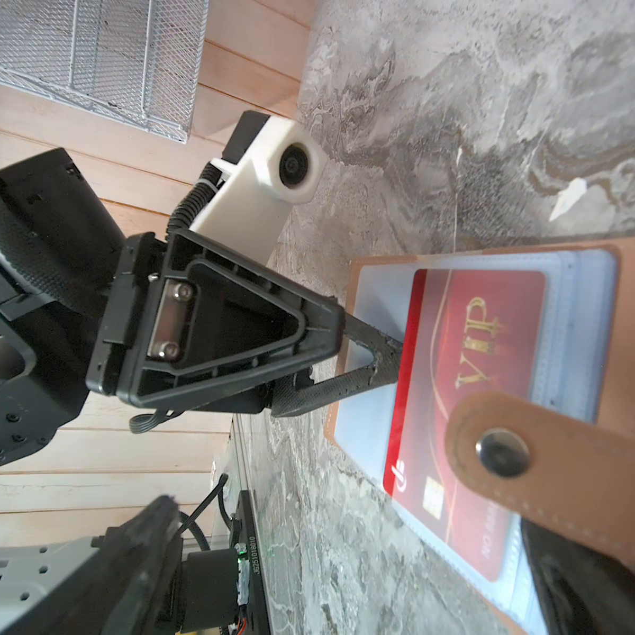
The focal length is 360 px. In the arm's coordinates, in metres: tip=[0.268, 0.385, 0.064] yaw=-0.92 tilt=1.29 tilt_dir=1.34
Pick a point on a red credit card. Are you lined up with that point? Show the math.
Red credit card: pixel (473, 311)
Where the gripper would land if lowered vertically: (469, 509)
Gap right in the image ~ 0.014 m
Gap up in the image ~ 0.056 m
Image right, in the arm's axes = (cos(yaw), sin(yaw)) = (cos(-0.92), sin(-0.92)) = (0.606, -0.796)
Image up, in the arm's axes = (-sin(yaw), cos(yaw)) = (0.796, 0.606)
Move = gap right * image right + gap up * image up = 0.014 * (0.606, -0.796) + 0.056 * (0.796, 0.606) = (0.053, 0.023) m
New position = tip + move = (0.268, 0.385) + (0.053, 0.023) = (0.321, 0.408) m
Distance to move = sqrt(0.053**2 + 0.023**2) = 0.058 m
Lined up (within 0.02 m)? 0.058 >= 0.02, so no
